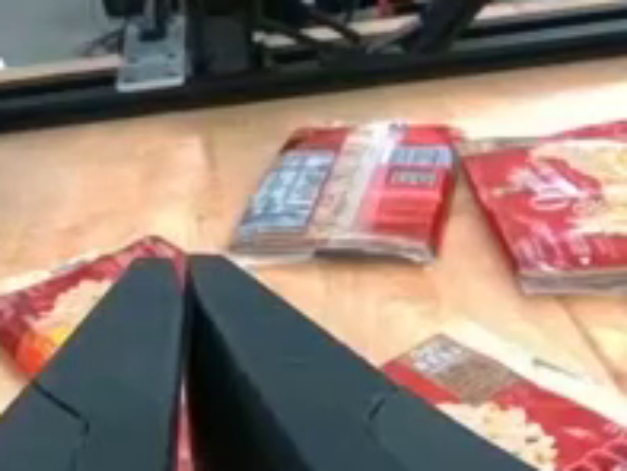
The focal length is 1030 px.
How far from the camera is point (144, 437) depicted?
0.069 meters

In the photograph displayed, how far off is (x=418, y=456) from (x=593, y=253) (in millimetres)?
439

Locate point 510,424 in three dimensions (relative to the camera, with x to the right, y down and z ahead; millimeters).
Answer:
(66, 65, 392)

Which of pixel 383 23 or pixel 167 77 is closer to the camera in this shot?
pixel 167 77

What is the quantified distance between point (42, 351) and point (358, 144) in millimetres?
252

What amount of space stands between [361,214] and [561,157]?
0.380 ft

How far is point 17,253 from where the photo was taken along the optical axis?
558mm

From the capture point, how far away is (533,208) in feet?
1.751

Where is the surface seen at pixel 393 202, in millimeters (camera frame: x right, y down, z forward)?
(38, -18, 556)

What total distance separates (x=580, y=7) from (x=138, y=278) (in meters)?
0.776

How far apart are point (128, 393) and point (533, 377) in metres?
0.364

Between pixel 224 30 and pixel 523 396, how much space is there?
424 millimetres

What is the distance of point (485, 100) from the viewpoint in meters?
0.718

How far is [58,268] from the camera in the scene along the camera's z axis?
516 mm

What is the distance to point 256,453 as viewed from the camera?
80 millimetres

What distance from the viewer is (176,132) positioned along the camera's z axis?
71.2 cm

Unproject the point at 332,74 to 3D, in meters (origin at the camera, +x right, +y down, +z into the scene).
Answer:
(0.011, -0.116, 0.754)

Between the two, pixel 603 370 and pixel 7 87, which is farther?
pixel 7 87

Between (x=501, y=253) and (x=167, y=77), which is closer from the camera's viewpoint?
(x=501, y=253)

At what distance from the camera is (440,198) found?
22.05 inches

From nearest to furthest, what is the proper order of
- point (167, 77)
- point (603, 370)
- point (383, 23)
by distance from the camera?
point (603, 370)
point (167, 77)
point (383, 23)

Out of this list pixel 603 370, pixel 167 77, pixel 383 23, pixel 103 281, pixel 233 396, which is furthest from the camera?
pixel 383 23

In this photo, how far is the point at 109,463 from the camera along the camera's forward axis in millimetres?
65
